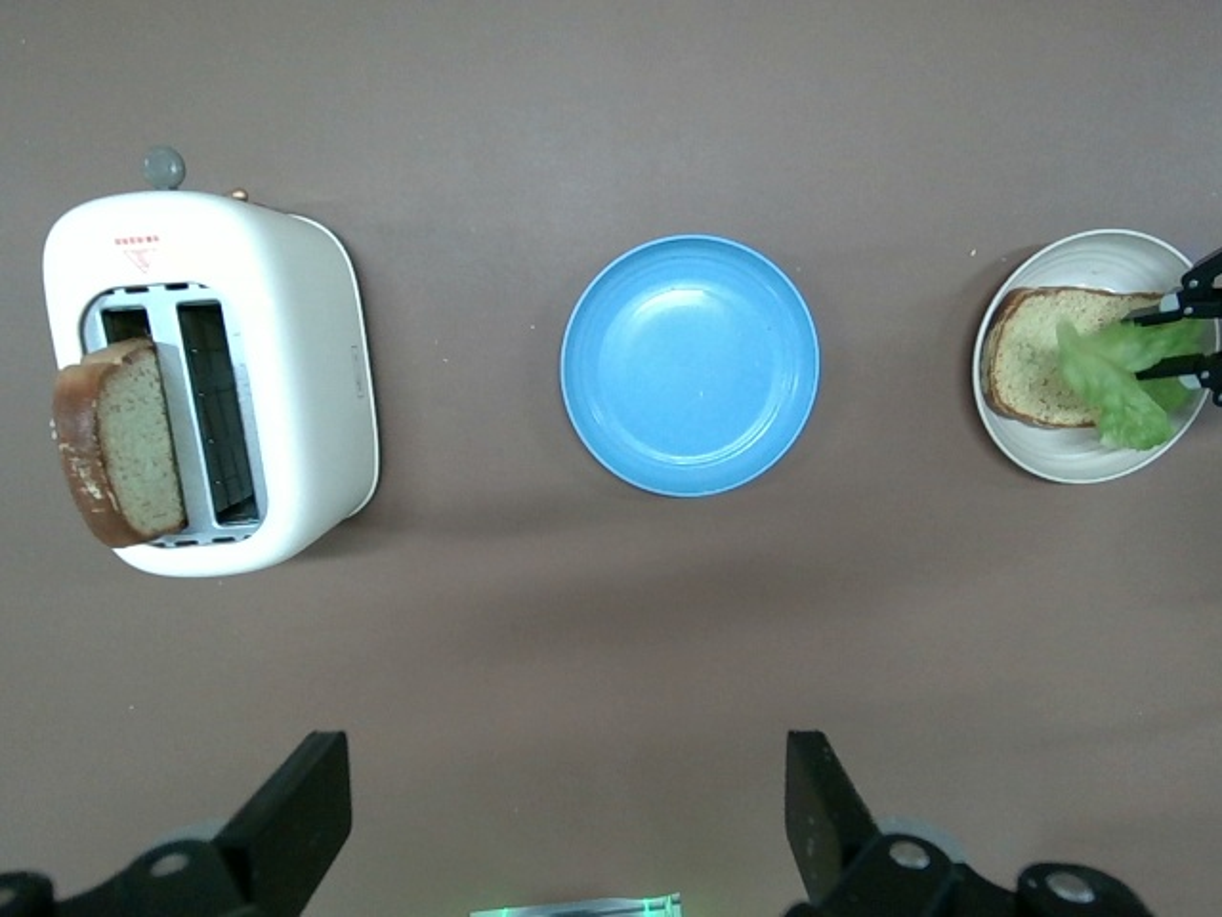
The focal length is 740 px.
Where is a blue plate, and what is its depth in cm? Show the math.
Location: (690, 354)
Opposite edges: (690, 235), (690, 495)
Apparent size = 495 - 235 = 260 px
Physical size ≈ 19.9 cm
Distance = focal length * physical size / apparent size = 740 * 19.9 / 260 = 56.6 cm
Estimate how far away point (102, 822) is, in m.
0.645
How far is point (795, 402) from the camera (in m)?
0.581
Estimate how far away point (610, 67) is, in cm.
54.4
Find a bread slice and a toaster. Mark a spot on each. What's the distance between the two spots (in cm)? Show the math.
Bread slice: pixel (107, 405), depth ≈ 37.1 cm
Toaster: pixel (243, 295), depth ≈ 41.1 cm
Offset across the image ≈ 8.1 cm
Depth offset = 41.1 - 37.1 = 4.0 cm
Straight-line distance = sqrt(offset across the image^2 + depth offset^2) = sqrt(8.1^2 + 4.0^2) = 9.0 cm
